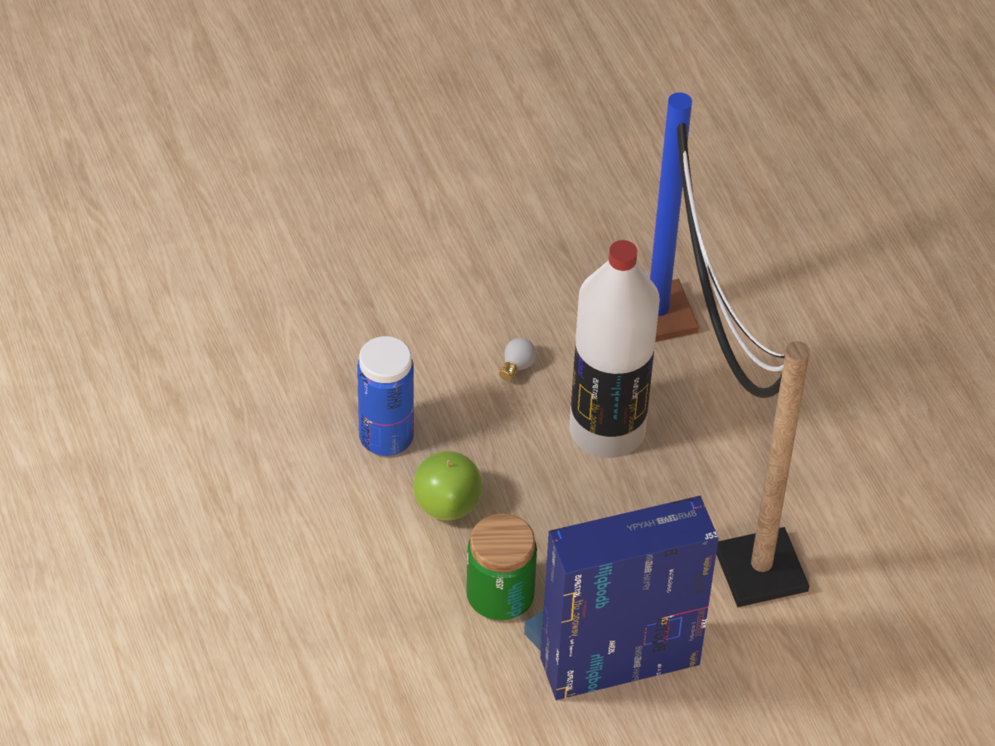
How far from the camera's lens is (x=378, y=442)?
3220 mm

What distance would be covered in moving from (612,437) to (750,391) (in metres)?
0.239

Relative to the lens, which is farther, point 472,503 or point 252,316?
point 252,316

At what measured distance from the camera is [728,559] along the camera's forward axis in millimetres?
3151

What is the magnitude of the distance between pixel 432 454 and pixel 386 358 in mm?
123

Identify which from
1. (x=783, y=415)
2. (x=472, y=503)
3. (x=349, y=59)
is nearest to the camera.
(x=783, y=415)

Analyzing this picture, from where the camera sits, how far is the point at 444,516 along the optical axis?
3.160 meters

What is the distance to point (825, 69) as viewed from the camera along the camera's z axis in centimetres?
364.7

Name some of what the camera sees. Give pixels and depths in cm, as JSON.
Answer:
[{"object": "bulb", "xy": [517, 357], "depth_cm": 330.2}, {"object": "bottle", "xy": [613, 356], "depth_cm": 310.7}]

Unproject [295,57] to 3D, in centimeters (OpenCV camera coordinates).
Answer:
(-25.8, -40.3, 363.7)

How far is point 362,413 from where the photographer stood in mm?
3198

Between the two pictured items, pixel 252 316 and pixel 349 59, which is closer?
pixel 252 316

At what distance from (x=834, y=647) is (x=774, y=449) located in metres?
0.266

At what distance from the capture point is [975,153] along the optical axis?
3.562 meters

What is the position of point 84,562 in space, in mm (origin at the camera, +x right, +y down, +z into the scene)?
(-457, 209, 3145)

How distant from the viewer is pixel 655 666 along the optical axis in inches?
120.27

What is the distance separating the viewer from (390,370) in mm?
3132

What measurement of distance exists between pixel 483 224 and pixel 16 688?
836mm
